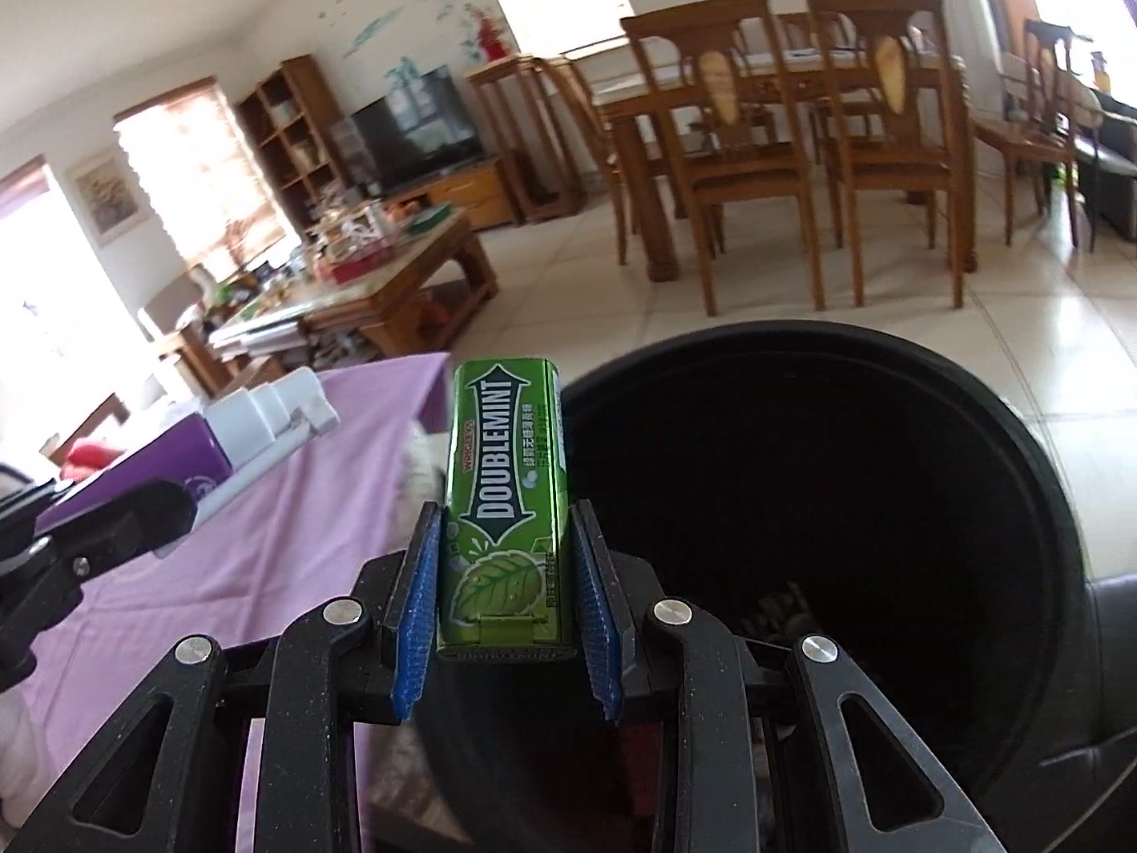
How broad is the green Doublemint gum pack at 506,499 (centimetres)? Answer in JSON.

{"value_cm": 2.8}

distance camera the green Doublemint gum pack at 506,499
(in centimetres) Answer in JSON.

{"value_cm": 11.2}

